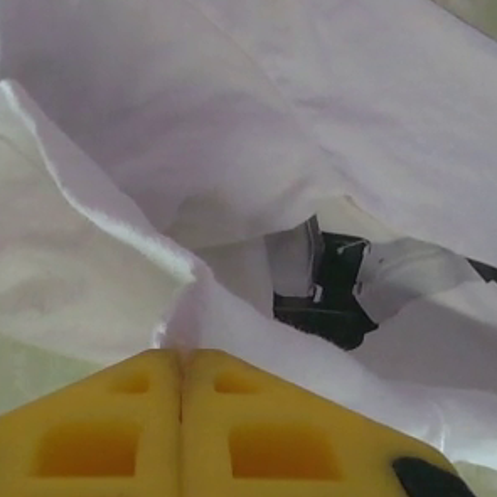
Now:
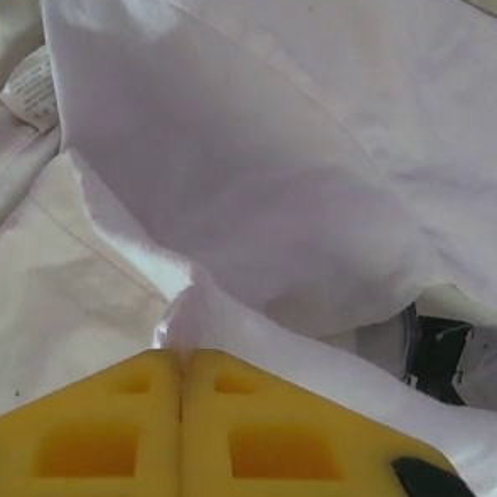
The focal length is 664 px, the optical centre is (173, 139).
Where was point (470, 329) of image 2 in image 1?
[367, 244]
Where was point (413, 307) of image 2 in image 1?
[315, 219]
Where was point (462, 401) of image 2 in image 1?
[365, 315]
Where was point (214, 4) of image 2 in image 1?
out of view
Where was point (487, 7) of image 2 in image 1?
out of view
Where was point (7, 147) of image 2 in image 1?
out of view
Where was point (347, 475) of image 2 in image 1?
on the gripper
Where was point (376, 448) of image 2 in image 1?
on the gripper
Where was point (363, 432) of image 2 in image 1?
on the gripper
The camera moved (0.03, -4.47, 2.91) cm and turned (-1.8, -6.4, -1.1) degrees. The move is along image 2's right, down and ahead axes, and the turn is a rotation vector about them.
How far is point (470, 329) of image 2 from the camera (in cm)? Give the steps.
Same point in image 1: (367, 244)
Lens distortion: small
With the camera's turn undone = (367, 244) rotated by (1.8, 6.4, 1.1) degrees = (447, 231)
Shift in y = 231 − 329 = -98 px
Pixels from centre = 231 − 139 = 92 px
Depth = (focal length × move down − pixels from centre × move ahead) ÷ shift = (664 × (-4.47) − 92 × 2.91) ÷ (-98) = (-2968.08 − 267.72) ÷ (-98) = -3235.8 ÷ (-98) = 33.0 cm
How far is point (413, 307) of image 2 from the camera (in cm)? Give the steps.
Same point in image 1: (315, 219)
Lens distortion: small
With the camera's turn undone = (315, 219) rotated by (1.8, 6.4, 1.1) degrees = (393, 204)
Shift in y = 204 − 307 = -103 px
Pixels from centre = 204 − 139 = 65 px
Depth = (focal length × move down − pixels from centre × move ahead) ÷ shift = (664 × (-4.47) − 65 × 2.91) ÷ (-103) = (-2968.08 − 189.15) ÷ (-103) = -3157.23 ÷ (-103) = 30.7 cm
